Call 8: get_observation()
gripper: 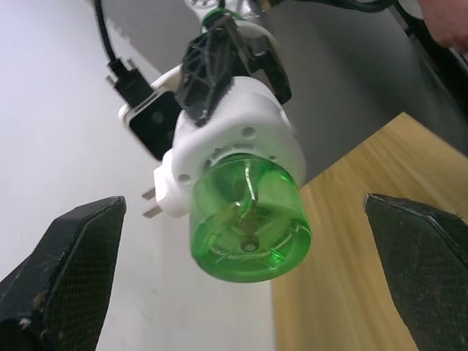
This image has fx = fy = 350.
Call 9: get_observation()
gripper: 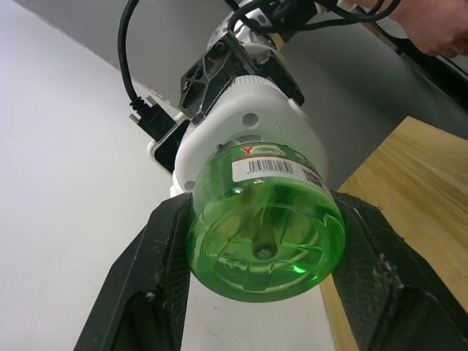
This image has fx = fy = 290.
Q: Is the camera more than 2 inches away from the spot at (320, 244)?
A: Yes.
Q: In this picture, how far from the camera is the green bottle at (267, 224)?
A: About 2.9 inches.
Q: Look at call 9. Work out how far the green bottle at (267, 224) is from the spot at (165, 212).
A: About 1.1 inches, straight-line.
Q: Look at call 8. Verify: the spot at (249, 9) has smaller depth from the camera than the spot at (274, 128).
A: No.
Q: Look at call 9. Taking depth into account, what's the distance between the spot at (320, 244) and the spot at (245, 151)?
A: ~1.3 inches
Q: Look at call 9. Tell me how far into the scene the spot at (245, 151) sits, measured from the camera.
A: That's 3.4 inches.
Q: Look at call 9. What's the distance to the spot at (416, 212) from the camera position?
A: Somewhere near 14.7 inches.
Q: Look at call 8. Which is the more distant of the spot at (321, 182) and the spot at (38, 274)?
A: The spot at (321, 182) is deeper.
